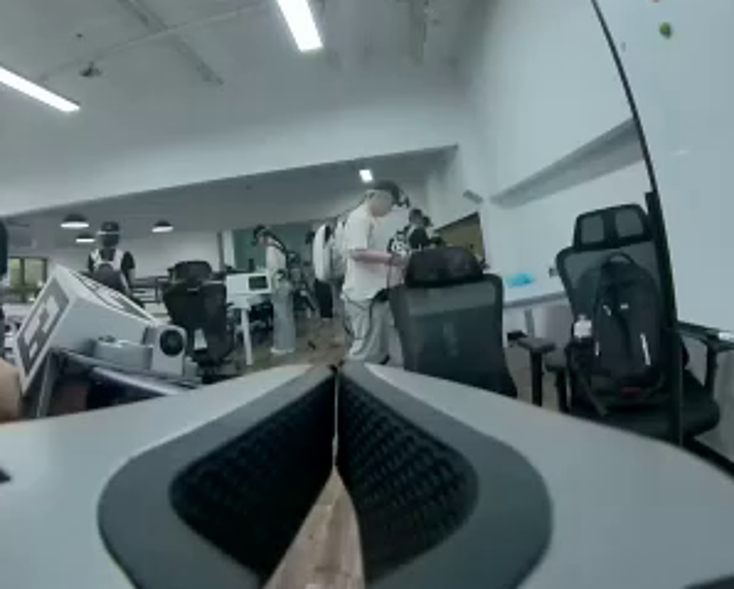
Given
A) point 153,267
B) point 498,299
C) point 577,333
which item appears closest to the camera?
point 577,333

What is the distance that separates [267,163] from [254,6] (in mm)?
1510

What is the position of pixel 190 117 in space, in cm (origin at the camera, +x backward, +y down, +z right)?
(-338.3, -179.2, -188.4)

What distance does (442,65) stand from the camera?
3.249m

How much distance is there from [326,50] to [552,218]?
254.4cm

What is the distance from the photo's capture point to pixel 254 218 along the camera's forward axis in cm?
407.4

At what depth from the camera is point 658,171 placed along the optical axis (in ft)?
2.373

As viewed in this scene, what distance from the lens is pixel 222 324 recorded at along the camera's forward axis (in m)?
2.931

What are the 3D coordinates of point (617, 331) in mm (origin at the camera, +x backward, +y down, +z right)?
(-1212, 167, 860)

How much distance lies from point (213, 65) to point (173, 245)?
2.151m

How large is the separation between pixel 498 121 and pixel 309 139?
180.3cm

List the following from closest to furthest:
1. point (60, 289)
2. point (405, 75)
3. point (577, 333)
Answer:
point (60, 289), point (577, 333), point (405, 75)

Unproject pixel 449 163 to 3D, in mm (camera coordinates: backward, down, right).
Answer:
(-3781, -1361, 902)

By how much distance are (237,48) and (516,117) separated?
261.3 cm

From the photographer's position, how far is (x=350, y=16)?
2.486 meters

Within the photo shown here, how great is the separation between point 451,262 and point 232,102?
9.992 ft

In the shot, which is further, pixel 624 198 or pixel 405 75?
pixel 405 75

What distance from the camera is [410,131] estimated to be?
11.002 ft

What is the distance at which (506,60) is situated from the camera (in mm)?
2216

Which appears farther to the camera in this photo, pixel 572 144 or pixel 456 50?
pixel 456 50

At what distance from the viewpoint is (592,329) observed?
4.141ft

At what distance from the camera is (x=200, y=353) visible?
2.835 meters

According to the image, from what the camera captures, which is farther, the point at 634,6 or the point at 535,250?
the point at 535,250
